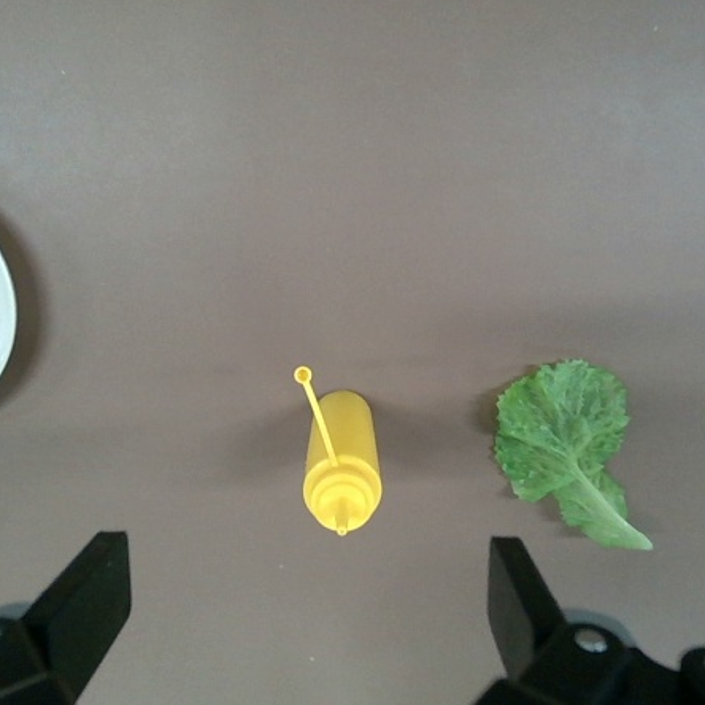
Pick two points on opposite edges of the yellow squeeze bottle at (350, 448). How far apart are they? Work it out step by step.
Real size ~ 4.3 cm
Opposite edges: (308, 452), (375, 447)
Size in pixels = sqrt((375 - 308)**2 + (452 - 447)**2) = 67 px
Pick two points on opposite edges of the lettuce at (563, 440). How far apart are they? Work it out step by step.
Real size ~ 13.8 cm
Opposite edges: (550, 365), (578, 526)
Size in pixels = sqrt((578 - 550)**2 + (526 - 365)**2) = 163 px
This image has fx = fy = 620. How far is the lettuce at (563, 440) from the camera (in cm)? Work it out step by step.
Depth = focal length * real size / size in pixels = 620 * 13.8 / 163 = 52.5 cm
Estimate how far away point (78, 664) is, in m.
0.122
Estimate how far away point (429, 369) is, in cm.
50.1
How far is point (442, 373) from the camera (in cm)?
50.2
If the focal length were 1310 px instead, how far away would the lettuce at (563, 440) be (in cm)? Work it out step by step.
Depth = focal length * real size / size in pixels = 1310 * 13.8 / 163 = 110.9 cm
